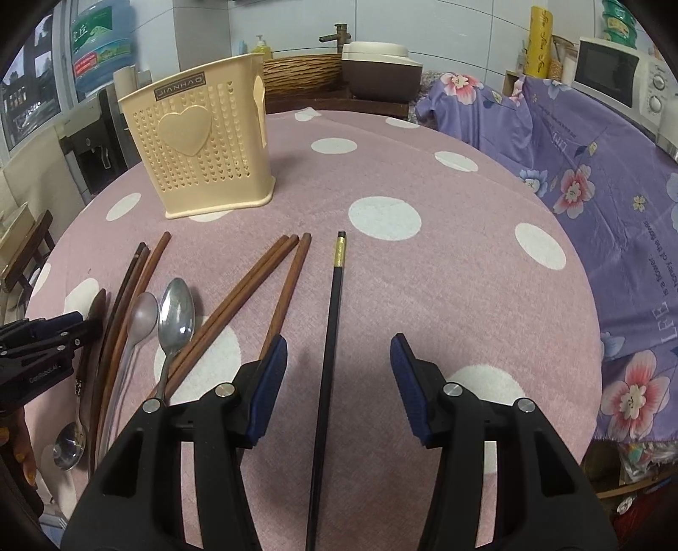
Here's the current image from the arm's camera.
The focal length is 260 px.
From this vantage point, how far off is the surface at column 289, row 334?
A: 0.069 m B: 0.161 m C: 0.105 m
B
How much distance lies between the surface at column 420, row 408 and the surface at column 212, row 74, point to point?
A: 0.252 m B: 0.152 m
A
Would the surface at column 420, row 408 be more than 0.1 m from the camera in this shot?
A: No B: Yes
A
